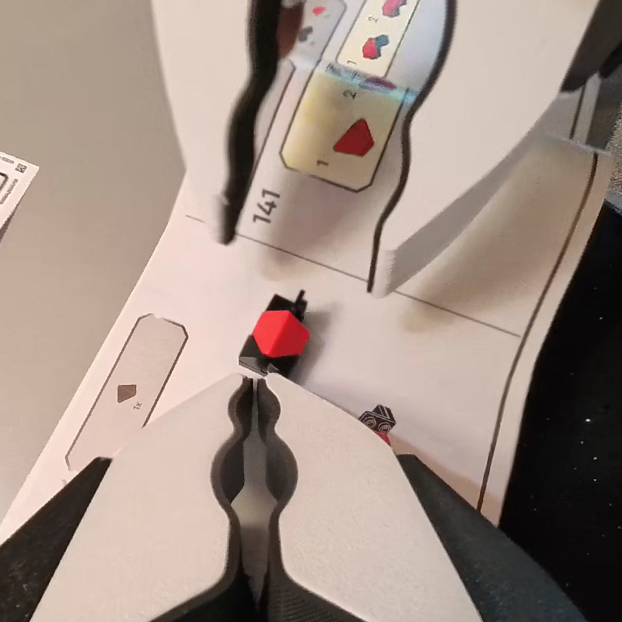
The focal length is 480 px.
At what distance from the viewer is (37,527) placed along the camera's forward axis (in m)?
0.07

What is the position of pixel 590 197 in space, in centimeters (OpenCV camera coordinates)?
(8.8, -3.1, 18.1)

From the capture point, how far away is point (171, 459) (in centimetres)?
8.8

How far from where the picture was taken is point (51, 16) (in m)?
0.21

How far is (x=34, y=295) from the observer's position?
0.496 feet

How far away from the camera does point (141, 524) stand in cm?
7.2

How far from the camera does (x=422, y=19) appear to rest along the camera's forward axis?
9.25 inches

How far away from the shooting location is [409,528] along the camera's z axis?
0.08 meters

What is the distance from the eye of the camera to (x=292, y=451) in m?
0.09

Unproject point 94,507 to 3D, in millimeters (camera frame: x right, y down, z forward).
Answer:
(-38, 35, 75)

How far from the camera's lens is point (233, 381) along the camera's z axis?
0.12m
